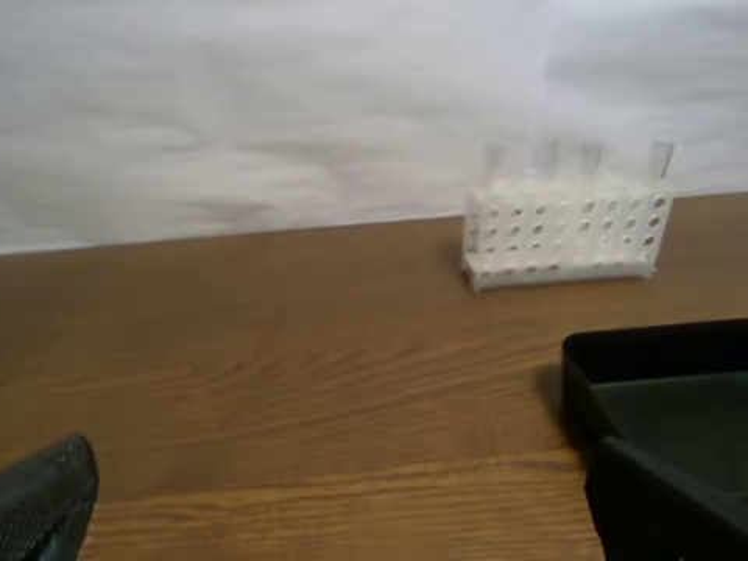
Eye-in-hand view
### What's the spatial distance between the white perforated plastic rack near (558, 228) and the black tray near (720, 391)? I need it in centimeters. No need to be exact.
~17 centimeters

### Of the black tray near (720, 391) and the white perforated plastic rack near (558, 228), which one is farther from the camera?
It's the white perforated plastic rack.

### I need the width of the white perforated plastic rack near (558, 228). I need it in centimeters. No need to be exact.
Approximately 10 centimeters.

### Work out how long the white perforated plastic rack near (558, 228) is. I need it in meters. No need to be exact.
Roughly 0.18 meters at its longest.

